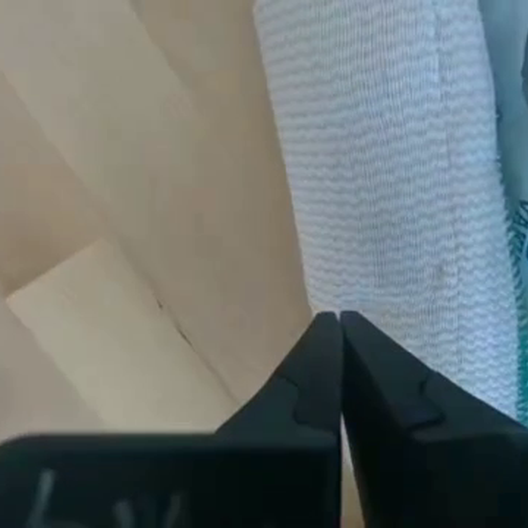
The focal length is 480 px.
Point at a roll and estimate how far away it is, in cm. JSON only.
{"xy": [387, 175], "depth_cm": 12.4}
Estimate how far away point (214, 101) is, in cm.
14.6
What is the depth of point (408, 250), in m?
0.129
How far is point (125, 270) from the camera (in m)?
0.156
